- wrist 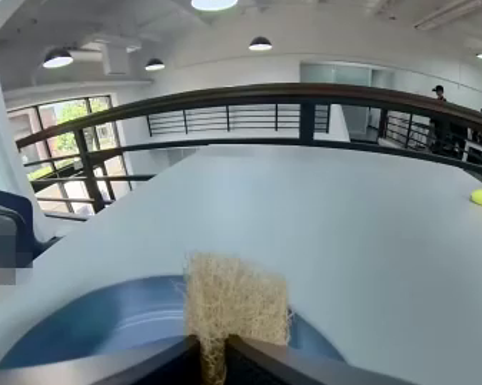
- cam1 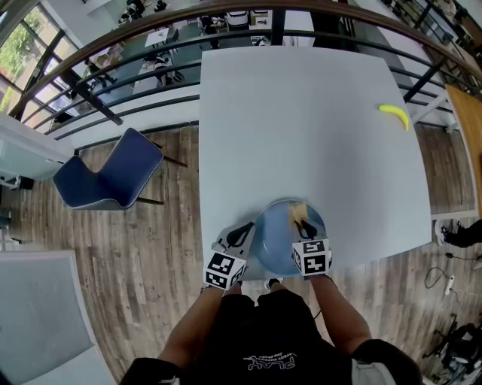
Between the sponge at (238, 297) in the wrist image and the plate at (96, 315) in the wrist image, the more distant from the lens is the plate.
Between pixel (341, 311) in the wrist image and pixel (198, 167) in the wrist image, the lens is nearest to pixel (341, 311) in the wrist image.
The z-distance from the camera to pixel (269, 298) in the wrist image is 11.0 cm.
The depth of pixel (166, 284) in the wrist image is 16.5 cm.
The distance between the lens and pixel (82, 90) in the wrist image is 475.8 cm.
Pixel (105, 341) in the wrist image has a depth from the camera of 13.1 cm.
